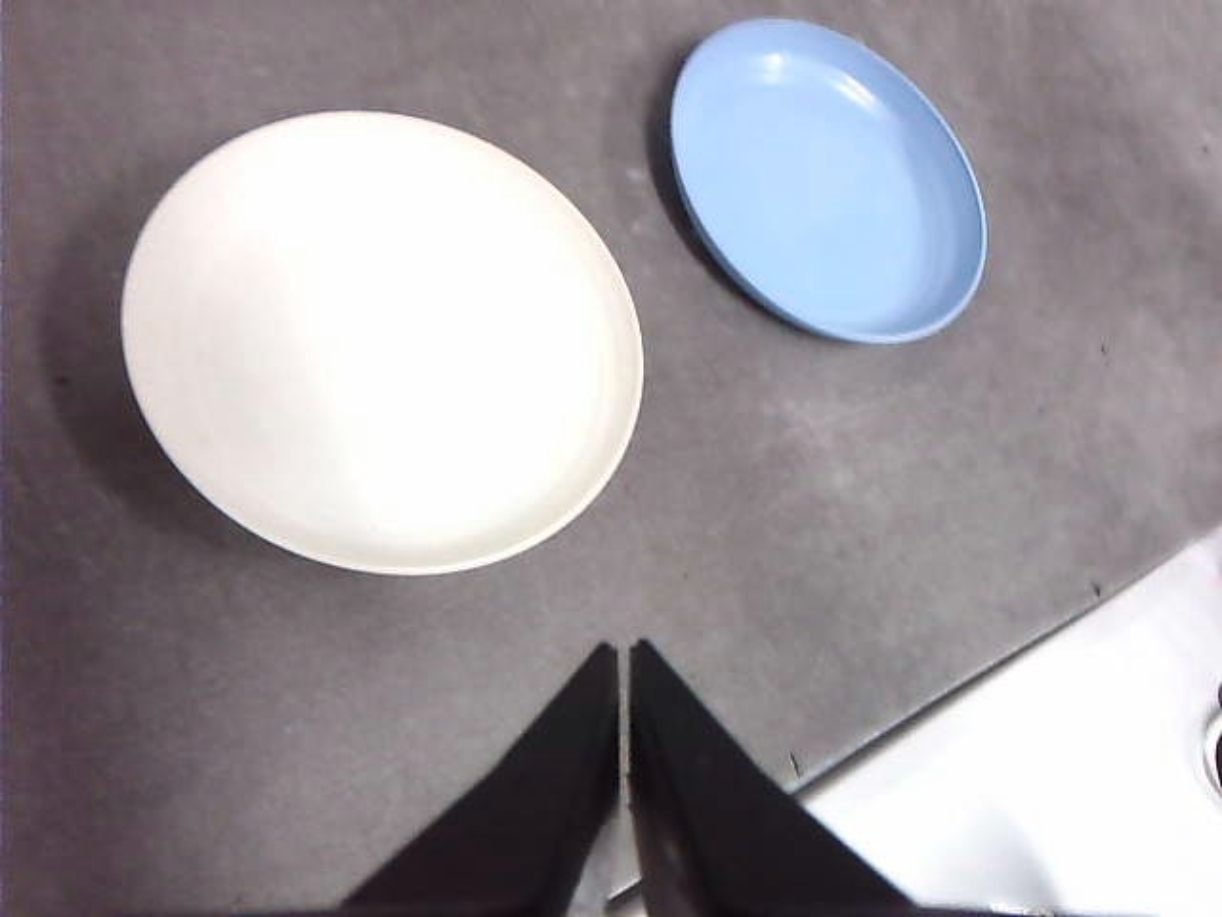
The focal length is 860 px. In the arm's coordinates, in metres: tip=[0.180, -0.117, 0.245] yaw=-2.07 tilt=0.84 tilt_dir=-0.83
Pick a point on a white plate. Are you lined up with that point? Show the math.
White plate: pixel (379, 342)
Going straight down, the gripper lands at: (417, 783)
Error right in the picture ≈ -0.034 m
Error up in the picture ≈ 0.174 m
Picture right, in the arm's axes = (cos(yaw), sin(yaw)) = (cos(-2.07), sin(-2.07)) = (-0.479, -0.878)
Picture up, in the arm's axes = (-sin(yaw), cos(yaw)) = (0.878, -0.479)
Move = error right · picture right + error up · picture up = -0.034 · (-0.479, -0.878) + 0.174 · (0.878, -0.479) = (0.169, -0.053) m
Target = tip + move = (0.180, -0.117) + (0.169, -0.053) = (0.349, -0.170) m
Length of the move = √(0.169² + (-0.053)²) = 0.177 m
Lined up (within 0.02 m)? 0.177 ≥ 0.02, so no
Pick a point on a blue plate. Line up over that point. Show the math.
Blue plate: pixel (827, 178)
Going straight down, the gripper lands at: (417, 783)
Error right in the picture ≈ 0.199 m
Error up in the picture ≈ 0.330 m
Picture right, in the arm's axes = (cos(yaw), sin(yaw)) = (cos(-2.07), sin(-2.07)) = (-0.479, -0.878)
Picture up, in the arm's axes = (-sin(yaw), cos(yaw)) = (0.878, -0.479)
Move = error right · picture right + error up · picture up = 0.199 · (-0.479, -0.878) + 0.330 · (0.878, -0.479) = (0.194, -0.333) m
Target = tip + move = (0.180, -0.117) + (0.194, -0.333) = (0.374, -0.450) m
Length of the move = √(0.194² + (-0.333)²) = 0.385 m
Lined up before the move (within 0.02 m)? 0.385 ≥ 0.02, so no
